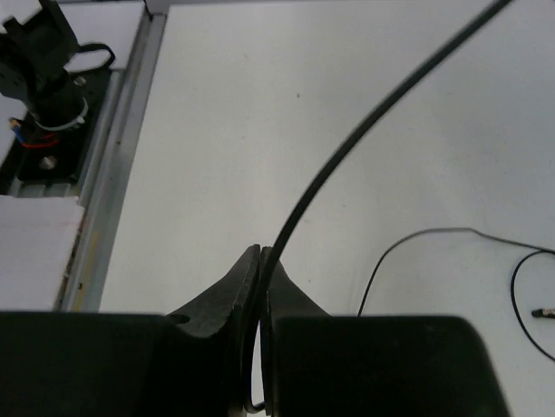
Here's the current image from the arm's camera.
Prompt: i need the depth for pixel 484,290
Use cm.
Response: 33.1 cm or so.

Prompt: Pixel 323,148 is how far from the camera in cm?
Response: It's 43.4 cm away.

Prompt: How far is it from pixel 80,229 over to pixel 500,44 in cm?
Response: I'd say 64.0 cm.

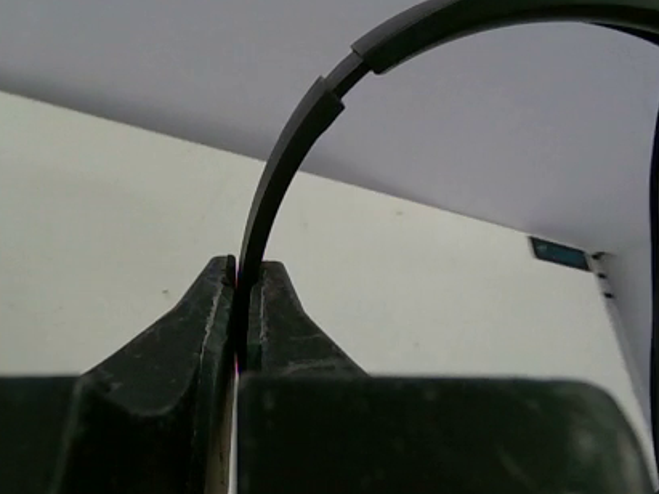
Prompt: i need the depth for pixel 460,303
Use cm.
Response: 71.8 cm or so.

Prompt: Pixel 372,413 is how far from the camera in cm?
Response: It's 3.4 cm away.

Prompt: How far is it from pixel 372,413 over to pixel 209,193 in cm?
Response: I'd say 58.9 cm.

